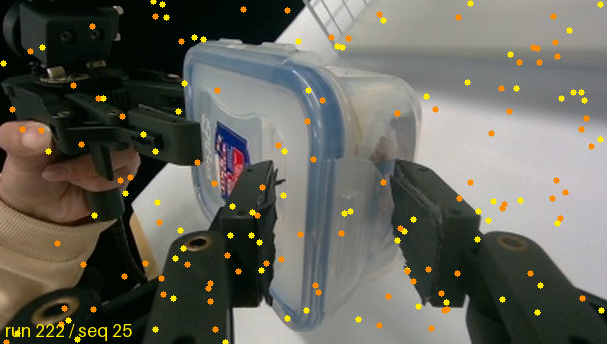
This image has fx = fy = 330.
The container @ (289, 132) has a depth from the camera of 0.10 m.
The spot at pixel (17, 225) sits 0.25 m from the camera.
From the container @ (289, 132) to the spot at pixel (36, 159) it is 0.20 m.
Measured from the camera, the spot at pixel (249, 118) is 0.13 m away.
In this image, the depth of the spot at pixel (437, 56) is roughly 0.28 m.
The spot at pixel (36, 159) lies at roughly 0.21 m from the camera.
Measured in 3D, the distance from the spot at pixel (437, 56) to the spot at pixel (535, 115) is 0.10 m.
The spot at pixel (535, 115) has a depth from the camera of 0.20 m.
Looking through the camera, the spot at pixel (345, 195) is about 0.09 m away.
